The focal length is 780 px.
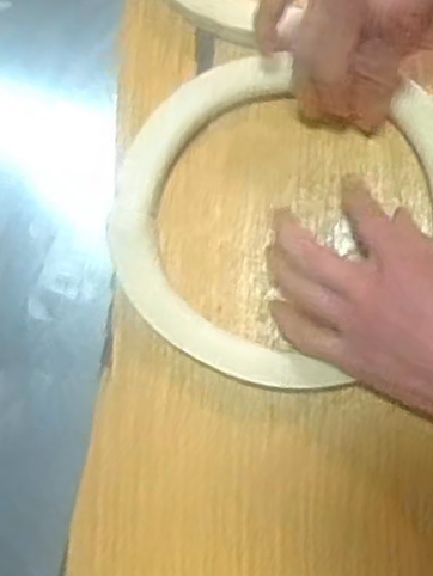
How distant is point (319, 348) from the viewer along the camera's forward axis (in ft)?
1.33

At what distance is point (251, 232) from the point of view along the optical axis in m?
0.45

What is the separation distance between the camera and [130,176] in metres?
0.45

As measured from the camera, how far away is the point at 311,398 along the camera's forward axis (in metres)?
0.42

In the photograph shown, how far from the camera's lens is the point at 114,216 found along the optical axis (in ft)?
1.47

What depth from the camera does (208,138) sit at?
456mm

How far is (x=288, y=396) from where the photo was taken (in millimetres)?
421

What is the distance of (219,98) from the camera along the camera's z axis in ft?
1.48

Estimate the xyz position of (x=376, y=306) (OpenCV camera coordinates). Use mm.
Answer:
(80, 9, 384)

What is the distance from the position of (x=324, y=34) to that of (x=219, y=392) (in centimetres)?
19.7

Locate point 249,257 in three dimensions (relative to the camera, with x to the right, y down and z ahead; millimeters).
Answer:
(19, -18, 447)

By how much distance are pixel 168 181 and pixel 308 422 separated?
0.16m

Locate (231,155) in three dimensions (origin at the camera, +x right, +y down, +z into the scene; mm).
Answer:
(9, -77, 454)

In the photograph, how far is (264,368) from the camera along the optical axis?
425mm
